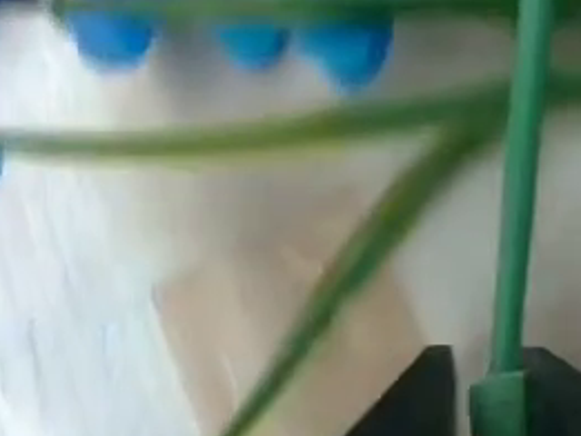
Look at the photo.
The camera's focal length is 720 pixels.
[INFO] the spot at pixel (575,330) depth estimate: 11.0 cm
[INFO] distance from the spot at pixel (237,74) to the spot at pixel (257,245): 3.2 cm
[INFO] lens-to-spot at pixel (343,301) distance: 12.8 cm
